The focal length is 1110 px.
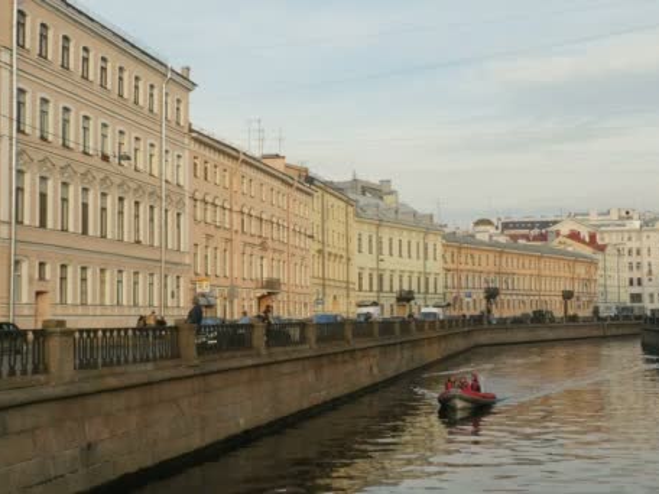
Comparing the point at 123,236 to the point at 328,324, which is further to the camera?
the point at 123,236

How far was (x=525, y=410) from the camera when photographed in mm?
41652

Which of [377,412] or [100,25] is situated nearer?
[377,412]

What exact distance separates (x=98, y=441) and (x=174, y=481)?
2750mm

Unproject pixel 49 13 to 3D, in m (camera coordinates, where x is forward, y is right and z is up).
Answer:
(45.68, -11.39, 9.51)

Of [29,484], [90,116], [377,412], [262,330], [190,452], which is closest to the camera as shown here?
[29,484]

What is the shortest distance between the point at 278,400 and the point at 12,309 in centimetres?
1291

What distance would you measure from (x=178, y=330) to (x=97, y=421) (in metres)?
6.06

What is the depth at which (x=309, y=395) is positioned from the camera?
38.0 m

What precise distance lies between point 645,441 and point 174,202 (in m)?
34.5

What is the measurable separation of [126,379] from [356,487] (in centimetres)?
542

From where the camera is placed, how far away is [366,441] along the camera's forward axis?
31453mm

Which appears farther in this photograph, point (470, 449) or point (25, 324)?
point (25, 324)

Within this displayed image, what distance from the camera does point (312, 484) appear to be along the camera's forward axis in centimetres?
2381

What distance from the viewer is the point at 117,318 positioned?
5168 cm

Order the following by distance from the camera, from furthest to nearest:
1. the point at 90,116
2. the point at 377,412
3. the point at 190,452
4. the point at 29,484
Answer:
the point at 90,116 > the point at 377,412 > the point at 190,452 > the point at 29,484

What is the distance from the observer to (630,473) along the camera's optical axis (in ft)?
83.3

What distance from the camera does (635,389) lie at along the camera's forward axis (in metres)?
50.8

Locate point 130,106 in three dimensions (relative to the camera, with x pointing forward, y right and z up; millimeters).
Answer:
(54648, -9698, 6879)

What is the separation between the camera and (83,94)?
161ft

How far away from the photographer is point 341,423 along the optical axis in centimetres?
3538

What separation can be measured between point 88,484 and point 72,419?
1.29m

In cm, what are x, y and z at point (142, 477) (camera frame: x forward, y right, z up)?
(2296, -384, -473)
